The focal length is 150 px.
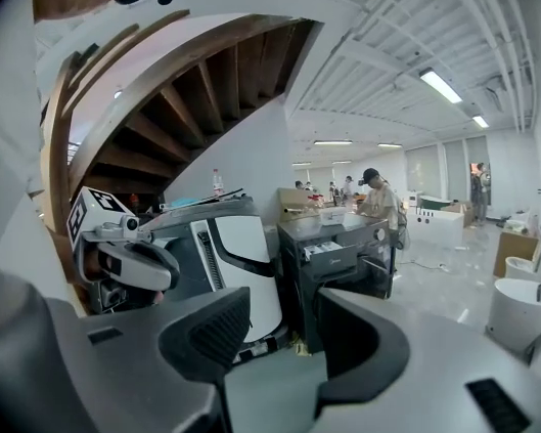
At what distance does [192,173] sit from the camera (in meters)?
1.826

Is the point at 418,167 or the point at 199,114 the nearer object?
the point at 199,114

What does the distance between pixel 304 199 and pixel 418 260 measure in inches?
87.37

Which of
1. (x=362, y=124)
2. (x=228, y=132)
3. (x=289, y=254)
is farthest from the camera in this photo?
(x=362, y=124)

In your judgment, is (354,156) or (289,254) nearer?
(289,254)

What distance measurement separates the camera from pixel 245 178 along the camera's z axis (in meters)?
1.986

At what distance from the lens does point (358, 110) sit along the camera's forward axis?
8.315ft

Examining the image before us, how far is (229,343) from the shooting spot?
2.94 inches

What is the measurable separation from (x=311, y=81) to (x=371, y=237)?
6.107ft

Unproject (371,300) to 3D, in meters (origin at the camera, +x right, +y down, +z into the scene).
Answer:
(0.059, 0.051, 0.074)

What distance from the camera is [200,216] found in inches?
27.23

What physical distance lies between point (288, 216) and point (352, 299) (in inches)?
59.43

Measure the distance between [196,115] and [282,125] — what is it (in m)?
1.191

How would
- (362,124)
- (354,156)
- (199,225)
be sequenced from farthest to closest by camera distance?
(354,156) > (362,124) > (199,225)

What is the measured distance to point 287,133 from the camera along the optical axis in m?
2.024

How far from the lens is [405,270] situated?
5.766 feet

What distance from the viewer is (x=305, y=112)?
2624mm

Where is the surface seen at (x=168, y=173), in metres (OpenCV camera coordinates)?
(-1.210, -0.499, 1.622)

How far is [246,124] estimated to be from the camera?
6.138ft

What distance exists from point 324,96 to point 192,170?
2425 mm

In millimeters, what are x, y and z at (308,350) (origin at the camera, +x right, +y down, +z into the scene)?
(229, 873, 797)

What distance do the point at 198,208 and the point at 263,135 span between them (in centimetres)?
163.0

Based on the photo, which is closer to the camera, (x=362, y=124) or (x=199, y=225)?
(x=199, y=225)
